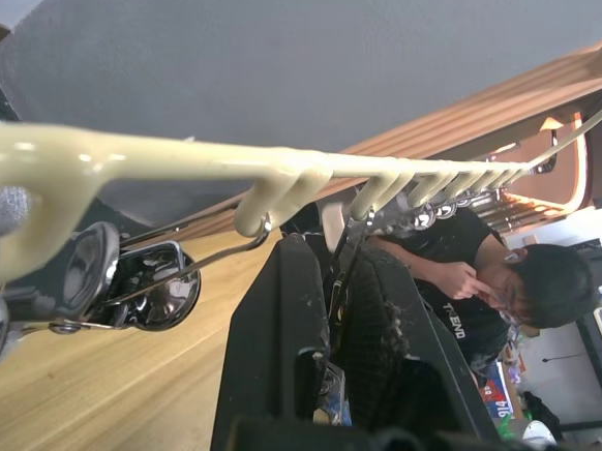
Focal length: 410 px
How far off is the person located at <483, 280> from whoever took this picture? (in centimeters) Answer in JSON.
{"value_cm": 95.9}
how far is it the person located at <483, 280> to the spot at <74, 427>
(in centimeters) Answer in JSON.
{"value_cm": 90.4}
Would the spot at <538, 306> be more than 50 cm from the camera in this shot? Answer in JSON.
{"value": true}
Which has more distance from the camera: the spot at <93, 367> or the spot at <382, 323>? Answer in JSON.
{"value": "spot at <93, 367>"}
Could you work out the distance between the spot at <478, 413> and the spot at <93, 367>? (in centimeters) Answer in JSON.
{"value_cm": 30.4}
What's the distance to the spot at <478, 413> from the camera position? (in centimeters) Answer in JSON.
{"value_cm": 6.0}
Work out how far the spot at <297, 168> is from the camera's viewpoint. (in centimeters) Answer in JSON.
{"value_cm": 7.1}
